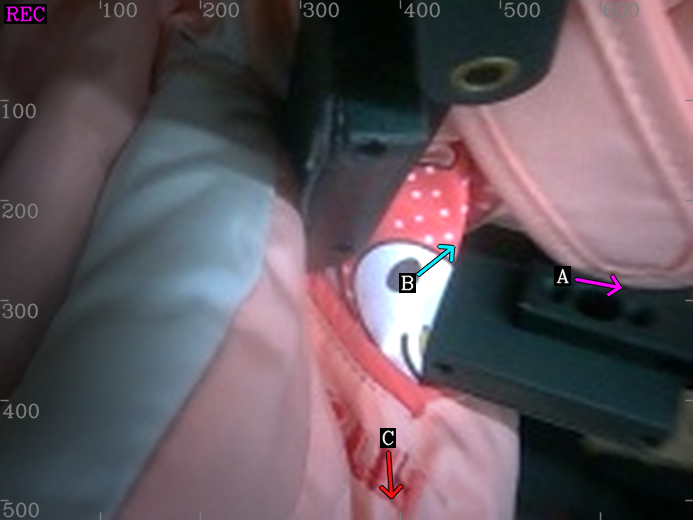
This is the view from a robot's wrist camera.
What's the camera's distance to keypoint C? approx. 10.0 centimeters
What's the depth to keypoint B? approx. 9.4 centimeters
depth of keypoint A approx. 9.2 centimeters
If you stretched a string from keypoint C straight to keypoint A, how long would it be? approx. 3.7 centimeters
